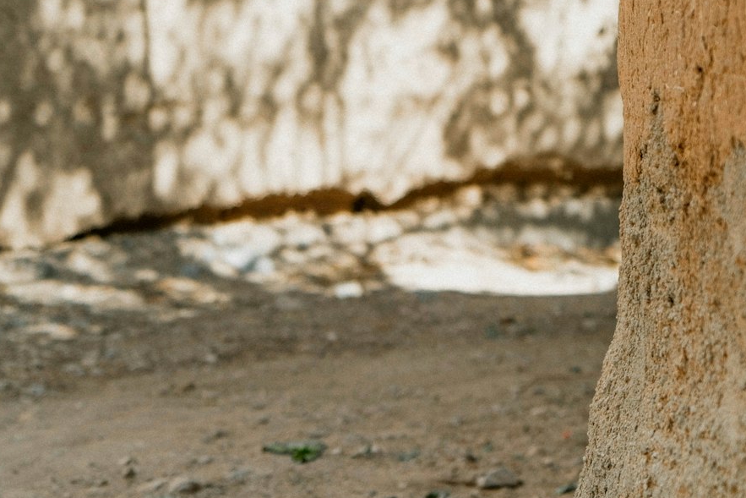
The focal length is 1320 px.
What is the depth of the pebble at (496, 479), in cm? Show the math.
Opposite edges: (475, 482), (522, 479)
True size ≈ 14.5 cm
Size in the image = √((522 - 475)² + (482 - 479)²) = 47 px
Distance = focal length × true size / size in the image = 1320 × 14.5 / 47 = 407.2 cm
